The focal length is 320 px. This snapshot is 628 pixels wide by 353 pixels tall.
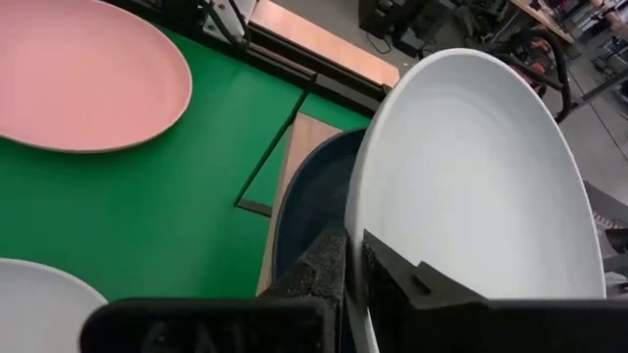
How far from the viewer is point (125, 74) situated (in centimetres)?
32.5

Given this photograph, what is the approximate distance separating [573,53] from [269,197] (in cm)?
327.2

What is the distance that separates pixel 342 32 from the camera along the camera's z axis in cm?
225.1

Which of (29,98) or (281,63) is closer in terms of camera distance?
(29,98)

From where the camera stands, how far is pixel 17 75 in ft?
0.903

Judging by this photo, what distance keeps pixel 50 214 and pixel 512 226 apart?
0.320 meters

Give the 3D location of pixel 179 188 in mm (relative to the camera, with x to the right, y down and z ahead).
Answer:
(-129, 10, 301)

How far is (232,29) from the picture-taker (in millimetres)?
415

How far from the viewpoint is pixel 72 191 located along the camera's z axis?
25.6 cm

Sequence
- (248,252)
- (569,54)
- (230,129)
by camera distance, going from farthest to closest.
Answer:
1. (569,54)
2. (230,129)
3. (248,252)

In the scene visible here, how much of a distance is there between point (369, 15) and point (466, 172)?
254.9cm

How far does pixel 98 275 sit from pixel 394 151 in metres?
0.237

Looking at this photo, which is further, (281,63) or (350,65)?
(350,65)

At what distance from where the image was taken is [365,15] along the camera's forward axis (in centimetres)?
241.7

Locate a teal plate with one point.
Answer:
(314, 212)

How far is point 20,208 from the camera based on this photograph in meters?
0.235

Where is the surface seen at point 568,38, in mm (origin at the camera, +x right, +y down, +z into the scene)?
(1996, -1098, 2481)

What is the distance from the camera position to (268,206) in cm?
33.6
